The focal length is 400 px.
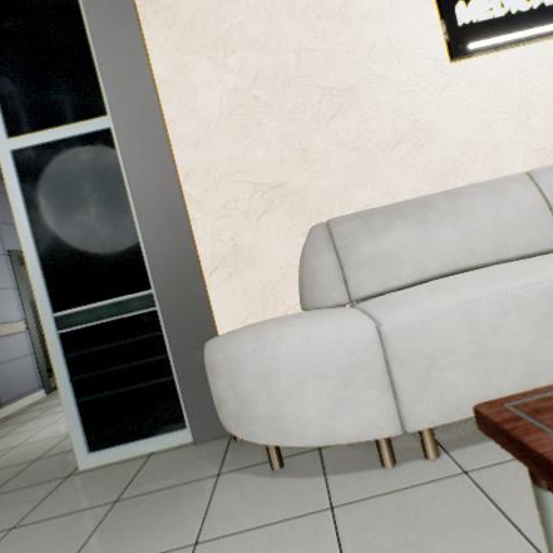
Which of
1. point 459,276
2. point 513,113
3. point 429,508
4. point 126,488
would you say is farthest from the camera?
point 513,113

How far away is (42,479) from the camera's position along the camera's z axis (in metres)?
2.52

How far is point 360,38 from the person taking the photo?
2.43 metres

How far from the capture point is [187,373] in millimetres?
2416

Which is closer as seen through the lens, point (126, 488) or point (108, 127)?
point (126, 488)

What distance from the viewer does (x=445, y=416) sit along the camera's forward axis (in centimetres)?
152

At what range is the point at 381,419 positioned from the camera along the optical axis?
1526 millimetres

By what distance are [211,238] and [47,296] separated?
1.06 m

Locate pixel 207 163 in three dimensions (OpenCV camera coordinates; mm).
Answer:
(-409, -678, 2444)

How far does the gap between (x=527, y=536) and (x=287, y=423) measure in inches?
34.1

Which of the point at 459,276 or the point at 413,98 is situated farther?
the point at 413,98

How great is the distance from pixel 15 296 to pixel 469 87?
621cm

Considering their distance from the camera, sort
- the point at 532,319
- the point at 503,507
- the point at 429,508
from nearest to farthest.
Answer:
the point at 503,507 < the point at 429,508 < the point at 532,319

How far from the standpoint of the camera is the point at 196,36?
245cm

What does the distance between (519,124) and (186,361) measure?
2.49 metres

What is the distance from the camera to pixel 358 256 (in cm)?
215

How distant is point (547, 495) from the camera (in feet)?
2.05

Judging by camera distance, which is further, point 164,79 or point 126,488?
point 164,79

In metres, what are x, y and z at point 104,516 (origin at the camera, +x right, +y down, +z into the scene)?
(-0.77, 1.08, 1.83)

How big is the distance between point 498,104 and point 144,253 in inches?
92.7

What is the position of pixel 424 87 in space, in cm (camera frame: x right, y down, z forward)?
(91, -116, 242)

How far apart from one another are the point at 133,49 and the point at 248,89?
709 millimetres

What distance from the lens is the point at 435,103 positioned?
2.42 m
